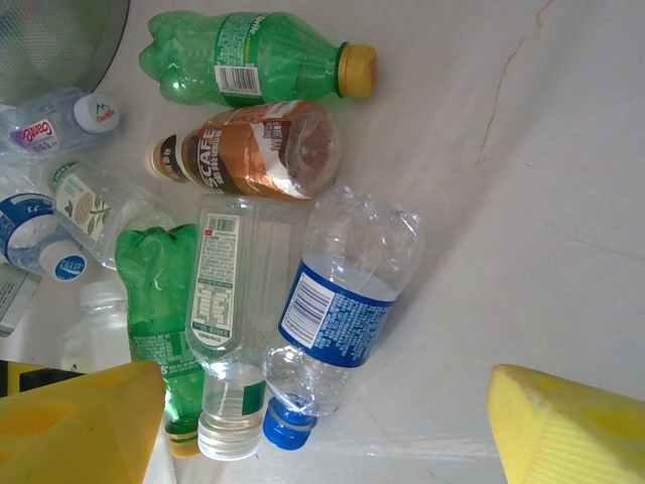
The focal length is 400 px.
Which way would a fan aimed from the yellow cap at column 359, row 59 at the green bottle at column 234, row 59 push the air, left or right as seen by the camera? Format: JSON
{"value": "left"}
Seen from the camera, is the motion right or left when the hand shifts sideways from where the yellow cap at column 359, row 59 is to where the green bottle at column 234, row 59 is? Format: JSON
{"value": "left"}
